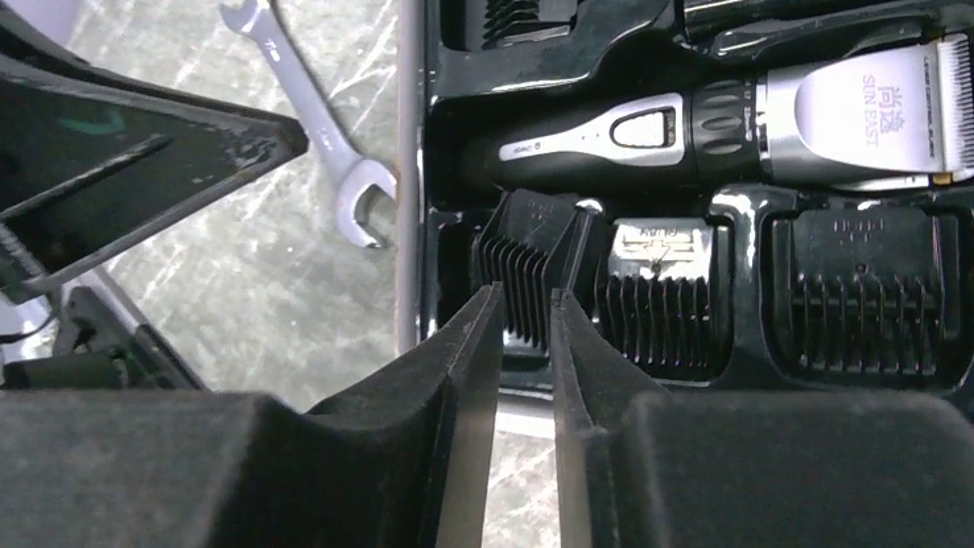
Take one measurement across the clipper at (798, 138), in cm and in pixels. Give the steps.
Actual size ≈ 13.8 cm
Endpoints: (534, 189), (973, 105)
Size in pixels = √((973 − 534)² + (189 − 105)²) = 447 px
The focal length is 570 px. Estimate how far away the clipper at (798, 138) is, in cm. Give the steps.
Depth = focal length × actual size / size in pixels = 570 × 13.8 / 447 = 17.6 cm
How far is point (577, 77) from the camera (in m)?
0.204
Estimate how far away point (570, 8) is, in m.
0.213
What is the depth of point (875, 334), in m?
0.157
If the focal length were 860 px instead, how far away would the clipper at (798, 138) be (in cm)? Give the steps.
Depth = focal length × actual size / size in pixels = 860 × 13.8 / 447 = 26.6 cm
